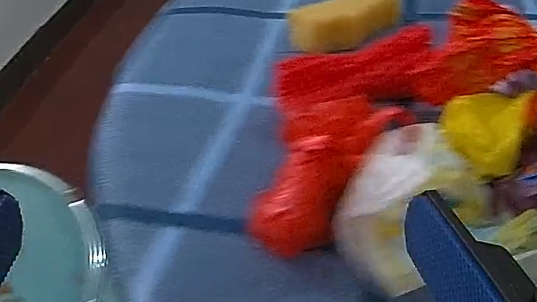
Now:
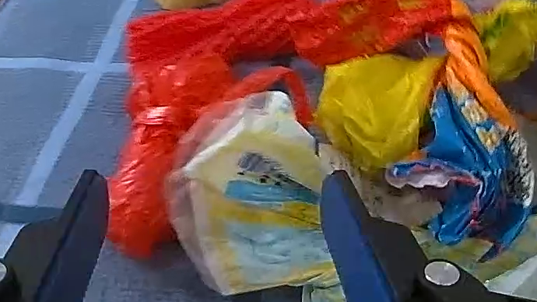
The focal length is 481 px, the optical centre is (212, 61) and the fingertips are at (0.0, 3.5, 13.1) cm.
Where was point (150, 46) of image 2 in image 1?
[296, 83]
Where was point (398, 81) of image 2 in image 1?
[504, 108]
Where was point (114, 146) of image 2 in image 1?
[265, 166]
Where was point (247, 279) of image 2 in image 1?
[414, 282]
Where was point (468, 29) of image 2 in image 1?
out of view
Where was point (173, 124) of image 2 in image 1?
[327, 151]
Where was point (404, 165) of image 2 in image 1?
[531, 177]
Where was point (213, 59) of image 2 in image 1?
[355, 98]
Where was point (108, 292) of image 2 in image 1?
[260, 285]
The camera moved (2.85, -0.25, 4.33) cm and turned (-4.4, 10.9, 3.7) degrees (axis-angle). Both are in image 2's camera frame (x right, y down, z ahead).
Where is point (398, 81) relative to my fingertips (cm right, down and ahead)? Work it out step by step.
Same point in image 1: (504, 108)
Lens distortion: too large to triangulate
Depth ~ 16.8 cm
Right of the camera ~ 6.9 cm
Down from the camera ~ 0.7 cm
Offset = (right, down, depth) - fingertips = (6.9, 0.7, 16.8) - (0.0, 3.5, 13.1) = (6.9, -2.8, 3.7) cm
Between the fingers? no
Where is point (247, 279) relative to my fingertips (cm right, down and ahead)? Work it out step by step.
Same point in image 1: (414, 282)
Lens distortion: too large to triangulate
Depth ~ 14.5 cm
Right of the camera ~ 1.2 cm
Down from the camera ~ 7.1 cm
Offset = (right, down, depth) - fingertips = (1.2, 7.1, 14.5) - (0.0, 3.5, 13.1) = (1.2, 3.6, 1.4) cm
Between the fingers? no
